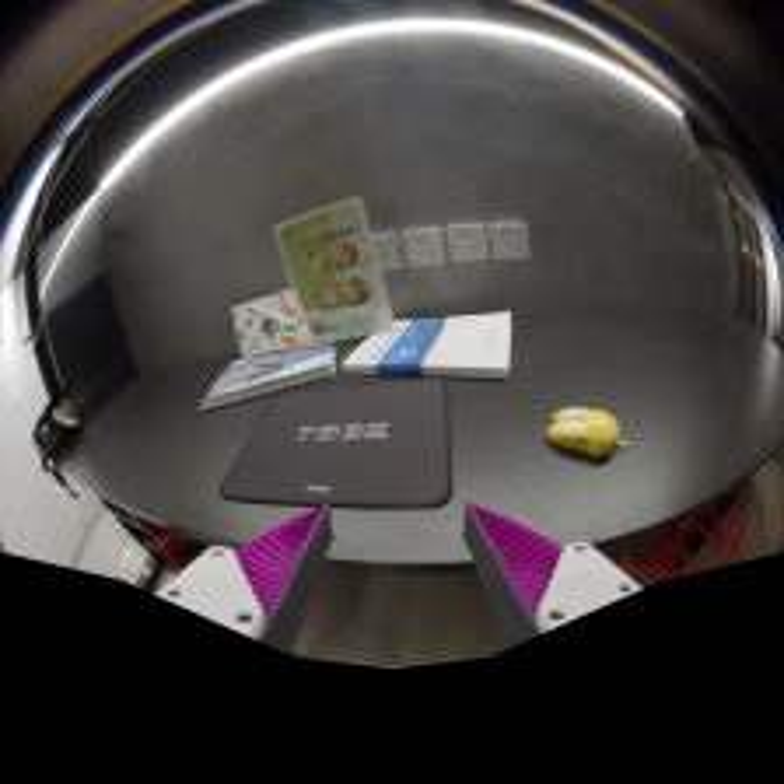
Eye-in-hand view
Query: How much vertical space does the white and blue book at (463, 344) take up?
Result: It stands 1.3 inches high.
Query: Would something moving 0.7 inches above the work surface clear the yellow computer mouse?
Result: No
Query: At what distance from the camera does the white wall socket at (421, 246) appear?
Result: Roughly 25.4 inches from the viewpoint.
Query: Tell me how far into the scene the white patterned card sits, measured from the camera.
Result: Estimated at 29.4 inches.
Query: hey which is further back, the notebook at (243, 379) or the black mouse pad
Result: That's the notebook.
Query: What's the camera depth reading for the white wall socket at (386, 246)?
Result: 25.8 inches or so.
